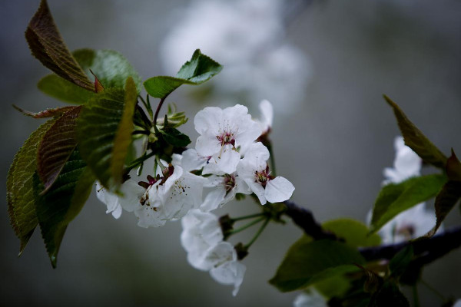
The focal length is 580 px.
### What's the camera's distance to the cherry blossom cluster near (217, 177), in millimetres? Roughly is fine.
281

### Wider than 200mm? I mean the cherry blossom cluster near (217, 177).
No.

